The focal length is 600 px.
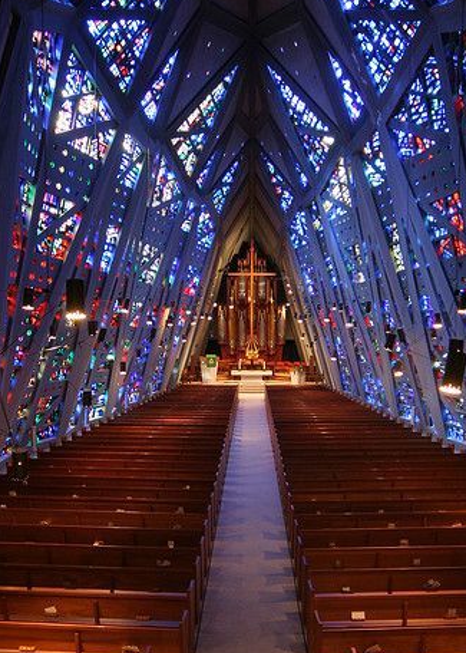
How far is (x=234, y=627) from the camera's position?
245 inches

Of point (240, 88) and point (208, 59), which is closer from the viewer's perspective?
point (208, 59)

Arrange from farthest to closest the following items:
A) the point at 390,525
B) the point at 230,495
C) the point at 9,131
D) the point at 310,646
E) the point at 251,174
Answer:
the point at 251,174 > the point at 230,495 > the point at 9,131 > the point at 390,525 > the point at 310,646

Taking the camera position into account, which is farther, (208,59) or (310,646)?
(208,59)

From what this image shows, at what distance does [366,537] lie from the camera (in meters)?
7.24

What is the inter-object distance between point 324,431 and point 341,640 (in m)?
10.6

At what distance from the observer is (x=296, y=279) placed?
1383 inches

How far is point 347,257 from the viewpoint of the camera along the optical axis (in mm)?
20925

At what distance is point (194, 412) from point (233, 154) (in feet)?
50.8

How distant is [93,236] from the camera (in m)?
14.6

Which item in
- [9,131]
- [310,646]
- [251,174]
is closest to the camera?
[310,646]

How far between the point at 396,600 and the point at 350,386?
22042 mm

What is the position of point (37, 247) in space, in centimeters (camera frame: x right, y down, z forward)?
(-390, -158, 1211)

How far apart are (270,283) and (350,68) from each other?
26.5 meters

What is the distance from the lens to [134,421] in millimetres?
18017

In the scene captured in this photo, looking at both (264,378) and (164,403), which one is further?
(264,378)

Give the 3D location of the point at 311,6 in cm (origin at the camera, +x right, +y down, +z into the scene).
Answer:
(218, -881, 1630)

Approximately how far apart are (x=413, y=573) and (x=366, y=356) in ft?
51.5

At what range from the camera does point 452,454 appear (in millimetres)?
12297

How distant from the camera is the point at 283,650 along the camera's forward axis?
18.6 feet

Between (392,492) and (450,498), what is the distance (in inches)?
34.6

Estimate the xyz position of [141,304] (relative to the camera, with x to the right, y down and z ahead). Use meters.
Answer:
(-3.14, -0.74, 20.64)

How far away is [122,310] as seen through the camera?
17.4m
